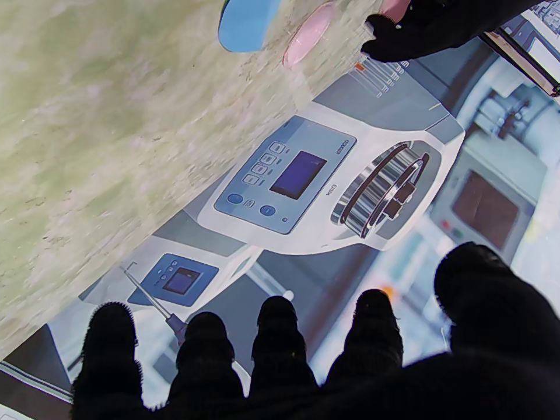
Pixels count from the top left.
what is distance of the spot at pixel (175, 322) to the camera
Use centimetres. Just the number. 54.2
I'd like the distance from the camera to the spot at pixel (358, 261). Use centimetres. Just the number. 66.5
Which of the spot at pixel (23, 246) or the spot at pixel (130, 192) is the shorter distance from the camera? spot at pixel (23, 246)
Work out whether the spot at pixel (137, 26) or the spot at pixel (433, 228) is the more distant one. spot at pixel (433, 228)
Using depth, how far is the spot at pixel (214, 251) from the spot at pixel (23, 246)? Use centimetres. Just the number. 36.5
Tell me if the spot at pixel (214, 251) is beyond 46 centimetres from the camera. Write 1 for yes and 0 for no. 1
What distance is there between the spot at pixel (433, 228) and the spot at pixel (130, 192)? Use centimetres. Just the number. 66.5
